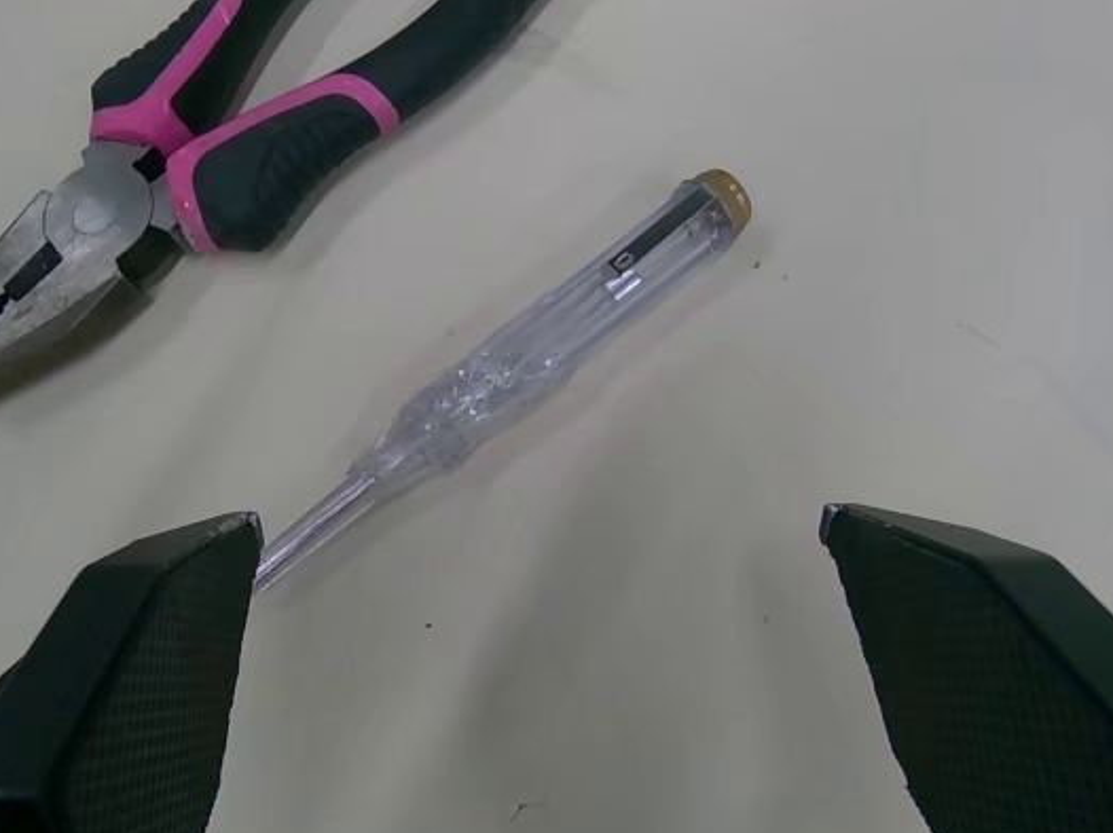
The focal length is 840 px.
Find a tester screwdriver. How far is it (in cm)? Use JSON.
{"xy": [523, 360], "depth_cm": 14.5}
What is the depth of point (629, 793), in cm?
13.0
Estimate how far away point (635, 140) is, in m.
0.160
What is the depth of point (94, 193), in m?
0.155
